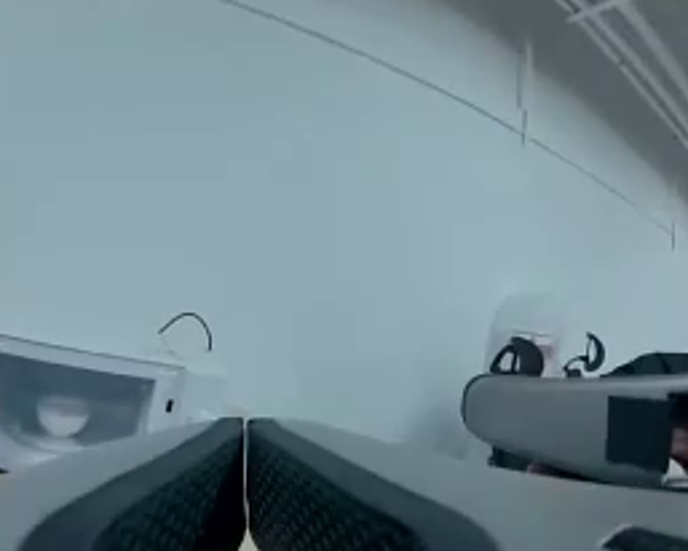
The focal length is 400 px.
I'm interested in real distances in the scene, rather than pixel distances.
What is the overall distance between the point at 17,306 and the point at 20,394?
0.46 m

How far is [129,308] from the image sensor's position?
102.3 centimetres

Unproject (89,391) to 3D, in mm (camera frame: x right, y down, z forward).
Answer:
(-427, 218, 605)

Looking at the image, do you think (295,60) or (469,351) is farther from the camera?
(469,351)

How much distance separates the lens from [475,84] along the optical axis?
1.76 meters

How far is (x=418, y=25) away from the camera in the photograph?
1590 mm

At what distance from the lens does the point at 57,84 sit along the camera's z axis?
2.841 feet

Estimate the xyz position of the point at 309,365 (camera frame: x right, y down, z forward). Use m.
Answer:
(-0.108, 0.297, 1.340)

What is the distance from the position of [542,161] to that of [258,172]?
5.093 ft

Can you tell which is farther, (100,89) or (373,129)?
(373,129)

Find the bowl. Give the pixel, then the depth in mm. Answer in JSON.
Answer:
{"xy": [62, 418], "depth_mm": 585}

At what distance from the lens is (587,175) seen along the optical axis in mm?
2319

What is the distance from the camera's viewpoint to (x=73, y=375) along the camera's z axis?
1.929 ft

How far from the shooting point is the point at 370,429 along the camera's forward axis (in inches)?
58.80

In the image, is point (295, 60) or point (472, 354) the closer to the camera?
point (295, 60)

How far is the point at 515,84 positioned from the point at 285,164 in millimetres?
1399

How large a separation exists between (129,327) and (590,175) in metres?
2.57

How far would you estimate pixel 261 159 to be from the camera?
1221 mm
